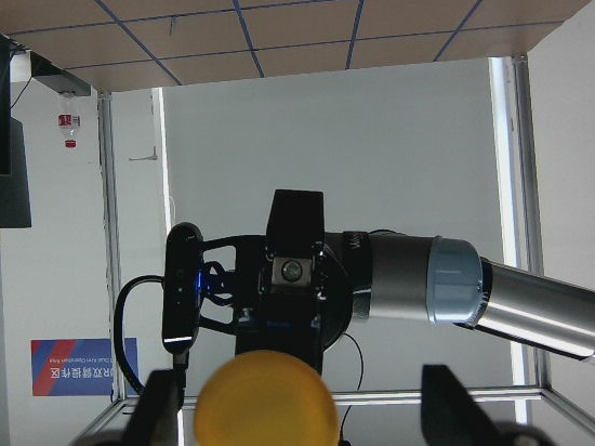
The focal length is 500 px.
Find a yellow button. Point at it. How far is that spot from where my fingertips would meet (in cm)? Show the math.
Where the fingertips would meet: at (297, 388), depth ~ 16.0 cm
Yellow button: at (266, 412), depth ~ 14.7 cm
Ahead = object depth - fingertip depth = 14.7 - 16.0 = -1.3 cm
Right of the fingertips ~ -1.0 cm
Down from the fingertips ~ 0.3 cm
Total distance = sqrt(ahead**2 + right**2 + down**2) = sqrt((-1.3)**2 + (-1.0)**2 + 0.3**2) = 1.7 cm
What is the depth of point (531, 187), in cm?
136.0
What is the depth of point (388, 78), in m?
2.43
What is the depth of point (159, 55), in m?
1.20
